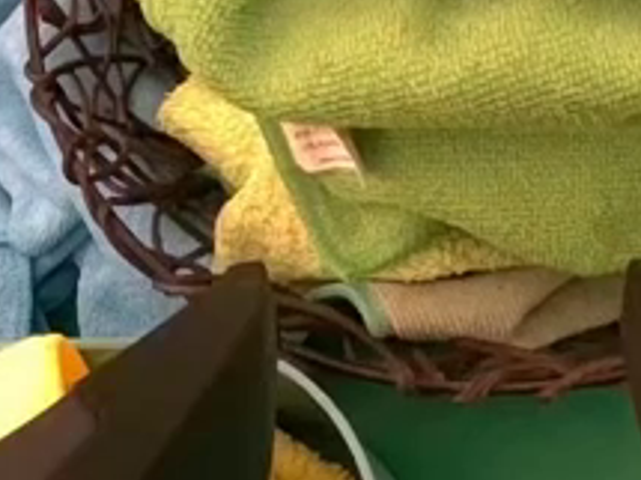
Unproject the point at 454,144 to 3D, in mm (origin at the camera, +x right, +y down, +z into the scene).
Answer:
(34, -24, 242)

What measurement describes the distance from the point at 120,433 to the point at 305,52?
0.161 meters

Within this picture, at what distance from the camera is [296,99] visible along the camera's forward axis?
0.222 metres

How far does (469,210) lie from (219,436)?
0.179 meters

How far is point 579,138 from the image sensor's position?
23.3 cm

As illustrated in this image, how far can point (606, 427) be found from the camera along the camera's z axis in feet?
1.140

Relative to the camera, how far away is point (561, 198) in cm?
24.4

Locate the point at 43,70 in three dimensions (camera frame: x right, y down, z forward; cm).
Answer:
(-8.8, -5.5, 30.8)

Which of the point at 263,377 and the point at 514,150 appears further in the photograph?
the point at 514,150

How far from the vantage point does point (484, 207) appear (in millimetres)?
250

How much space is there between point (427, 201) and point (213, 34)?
74mm

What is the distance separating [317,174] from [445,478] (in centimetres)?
14.6

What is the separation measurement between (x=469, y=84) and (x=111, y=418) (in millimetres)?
156

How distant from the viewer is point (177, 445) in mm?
69

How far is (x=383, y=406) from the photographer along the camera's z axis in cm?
37.4

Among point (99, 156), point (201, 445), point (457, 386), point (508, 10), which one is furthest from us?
point (99, 156)

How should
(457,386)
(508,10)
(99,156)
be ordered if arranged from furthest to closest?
(99,156), (457,386), (508,10)

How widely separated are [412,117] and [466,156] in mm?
28

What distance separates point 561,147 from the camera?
0.774 ft

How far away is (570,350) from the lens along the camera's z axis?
29.1 centimetres

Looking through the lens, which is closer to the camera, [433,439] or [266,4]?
[266,4]

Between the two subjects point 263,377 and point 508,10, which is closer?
point 263,377

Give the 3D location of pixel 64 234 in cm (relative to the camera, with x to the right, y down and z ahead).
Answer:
(-9.6, -0.3, 36.9)
